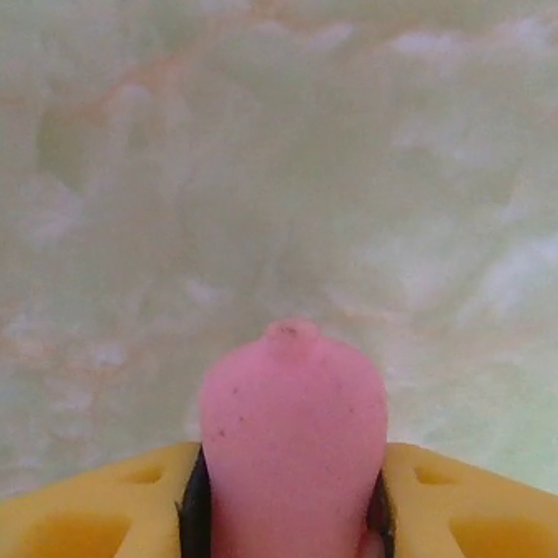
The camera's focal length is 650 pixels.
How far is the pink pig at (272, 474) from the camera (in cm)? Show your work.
Physical size ≈ 2.1 cm
Edges: (209, 474), (377, 474)
Size in pixels = 377 - 209 = 168 px
Distance = focal length × physical size / size in pixels = 650 × 2.1 / 168 = 8.1 cm
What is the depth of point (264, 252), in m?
0.140
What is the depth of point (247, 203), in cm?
14.1
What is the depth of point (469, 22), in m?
0.146
